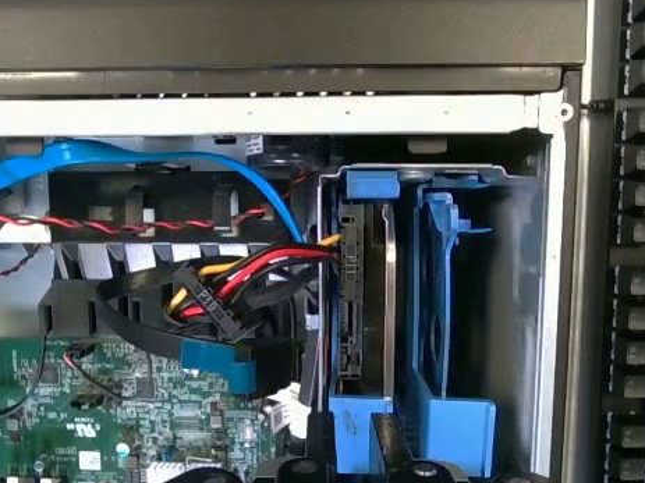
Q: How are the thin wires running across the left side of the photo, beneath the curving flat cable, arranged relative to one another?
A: Twisted together
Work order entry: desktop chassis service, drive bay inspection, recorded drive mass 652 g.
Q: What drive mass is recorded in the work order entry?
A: 652 g
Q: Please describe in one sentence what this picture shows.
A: The picture shows the inside of an open computer case, with a green circuit board, assorted cables and blue plastic drive carriers in a metal bay, while dark gripper parts are visible at the bottom edge.
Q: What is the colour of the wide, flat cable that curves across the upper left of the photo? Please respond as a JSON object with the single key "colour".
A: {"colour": "blue"}
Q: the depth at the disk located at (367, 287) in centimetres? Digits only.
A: 18.2
